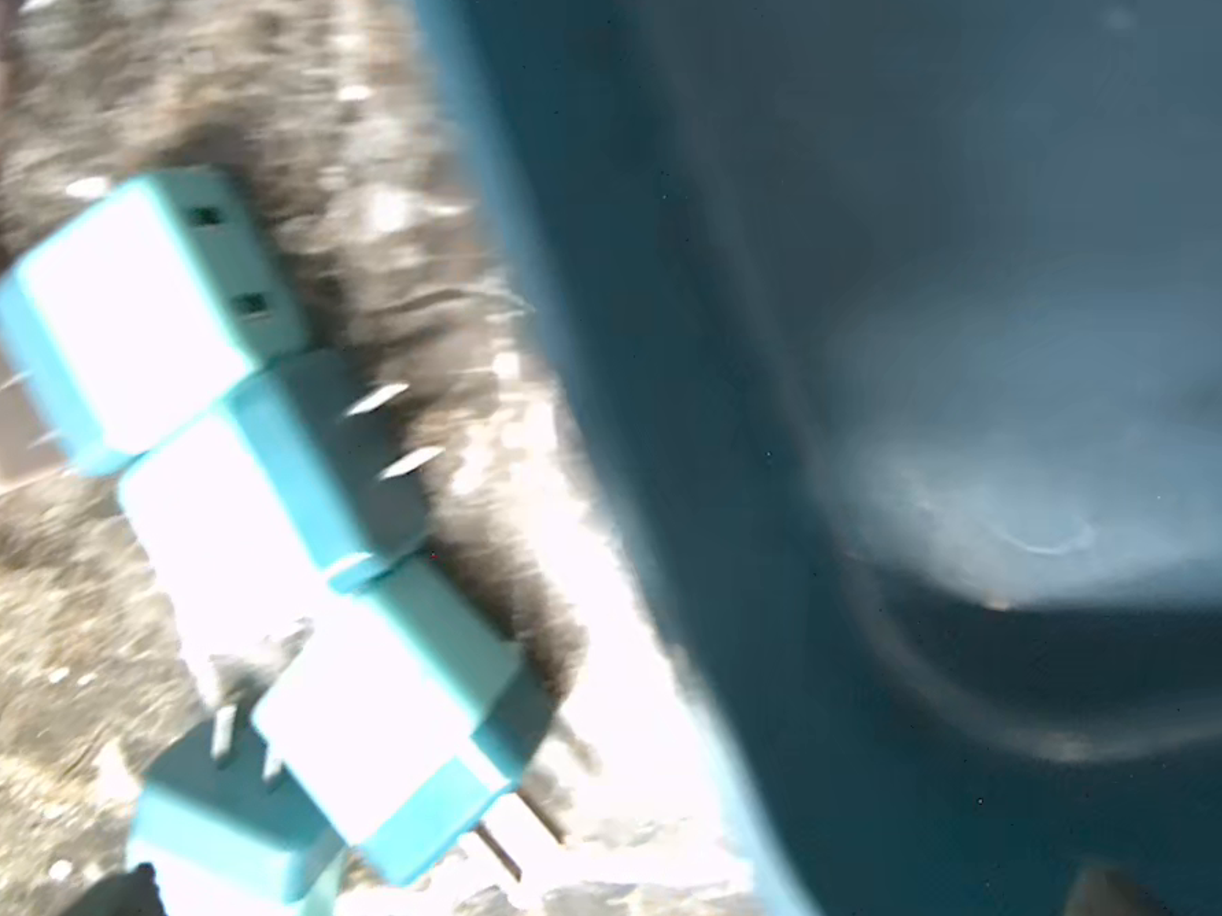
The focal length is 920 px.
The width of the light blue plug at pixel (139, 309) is 5 cm.
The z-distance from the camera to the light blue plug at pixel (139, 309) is 17 cm.
